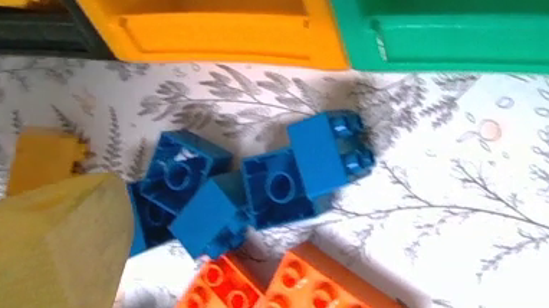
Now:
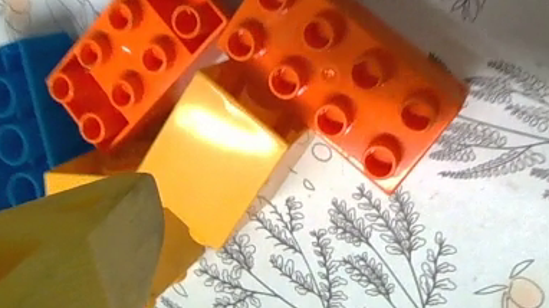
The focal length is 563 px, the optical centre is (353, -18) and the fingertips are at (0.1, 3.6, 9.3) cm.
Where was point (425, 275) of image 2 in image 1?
out of view
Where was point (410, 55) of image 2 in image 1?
[381, 304]
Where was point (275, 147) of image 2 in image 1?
out of view
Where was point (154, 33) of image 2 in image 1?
out of view
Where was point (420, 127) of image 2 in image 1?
out of view
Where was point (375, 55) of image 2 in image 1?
out of view
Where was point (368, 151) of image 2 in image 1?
out of view
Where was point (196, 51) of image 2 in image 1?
out of view
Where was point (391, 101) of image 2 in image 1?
out of view
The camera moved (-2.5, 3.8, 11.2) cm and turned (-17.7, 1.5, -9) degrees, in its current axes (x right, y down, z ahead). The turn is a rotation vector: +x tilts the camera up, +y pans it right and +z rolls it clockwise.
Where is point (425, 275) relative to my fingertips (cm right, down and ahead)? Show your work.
In image 1: out of view, so can't triangulate
Depth by eye ≈ 16.3 cm
Right of the camera = (x - centre x) * depth / focal length = (425 - 353) * 16.3 / 563 = 2.1 cm
Down from the camera = (y - centre y) * depth / focal length = (275 - (-18)) * 16.3 / 563 = 8.5 cm
From the fingertips = (right, down, depth) - fingertips = (2.1, 8.5, 16.3) - (0.1, 3.6, 9.3) = (2.0, 4.9, 7.0) cm
Between the fingers? no
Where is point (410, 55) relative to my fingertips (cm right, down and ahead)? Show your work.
In image 1: (381, 304)
Lens distortion: small
Without the rotation = (381, 304) rotated by (17.7, -1.5, 9) degrees = (332, 102)
Shift in x = 332 - 410 = -78 px
Pixels from centre = 332 - 353 = -21 px
Depth = (focal length * move right - pixels from centre * move ahead) / shift = (563 * (-2.5) - (-21) * 11.2) / (-78) = (-1407.5 - (-235.2)) / (-78) = -1172.3 / (-78) = 15.0 cm
Right of the camera = (x - centre x) * depth / focal length = (410 - 353) * 15.0 / 563 = 1.5 cm
Down from the camera = (y - centre y) * depth / focal length = (55 - (-18)) * 15.0 / 563 = 1.9 cm
From the fingertips = (right, down, depth) - fingertips = (1.5, 1.9, 15.0) - (0.1, 3.6, 9.3) = (1.4, -1.7, 5.7) cm
Between the fingers? no
